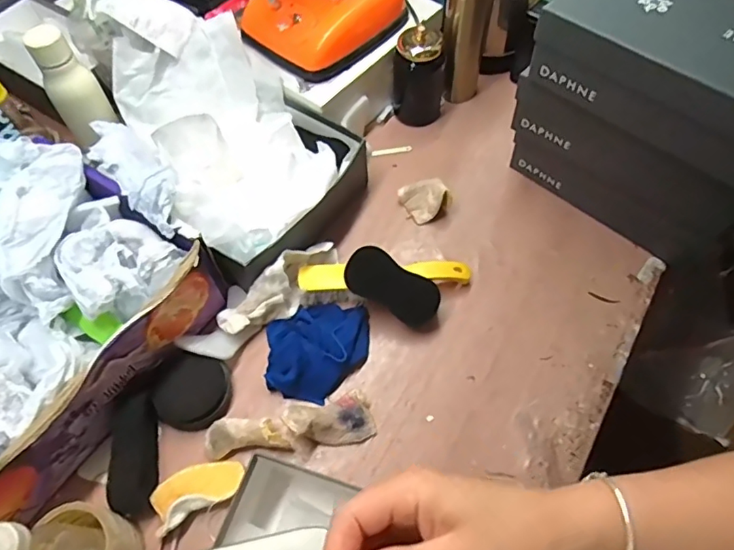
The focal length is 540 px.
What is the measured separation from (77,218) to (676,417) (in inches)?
37.73

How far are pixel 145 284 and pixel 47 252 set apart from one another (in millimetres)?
113

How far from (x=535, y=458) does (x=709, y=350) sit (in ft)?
1.84

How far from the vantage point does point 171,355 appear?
65.9 centimetres

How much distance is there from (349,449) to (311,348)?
12.9cm

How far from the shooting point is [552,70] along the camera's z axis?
2.029 feet

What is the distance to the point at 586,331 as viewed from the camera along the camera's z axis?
0.70m

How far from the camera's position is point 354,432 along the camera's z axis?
0.64 meters

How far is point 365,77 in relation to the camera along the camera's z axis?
83.5 cm

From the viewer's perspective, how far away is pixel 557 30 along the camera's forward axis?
58.1cm

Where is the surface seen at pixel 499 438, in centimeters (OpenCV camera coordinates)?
(15.5, 19.2, 63.8)

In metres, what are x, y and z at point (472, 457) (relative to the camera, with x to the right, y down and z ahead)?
(0.122, 0.211, 0.629)

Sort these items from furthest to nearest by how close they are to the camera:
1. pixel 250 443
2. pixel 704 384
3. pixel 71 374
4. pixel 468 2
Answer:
pixel 704 384
pixel 468 2
pixel 250 443
pixel 71 374

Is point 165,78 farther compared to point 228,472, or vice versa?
point 165,78

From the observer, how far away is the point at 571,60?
1.942ft

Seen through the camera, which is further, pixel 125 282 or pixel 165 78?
pixel 165 78

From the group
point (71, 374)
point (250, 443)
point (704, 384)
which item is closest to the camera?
point (71, 374)

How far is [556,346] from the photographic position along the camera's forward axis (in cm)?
69.0

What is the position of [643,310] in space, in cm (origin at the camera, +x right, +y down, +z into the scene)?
(36.2, 4.7, 71.1)

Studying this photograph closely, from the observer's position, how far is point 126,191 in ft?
2.03

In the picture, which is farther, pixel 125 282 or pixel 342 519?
pixel 125 282

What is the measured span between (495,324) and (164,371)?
1.380ft

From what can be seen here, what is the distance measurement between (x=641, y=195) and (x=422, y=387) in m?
0.36
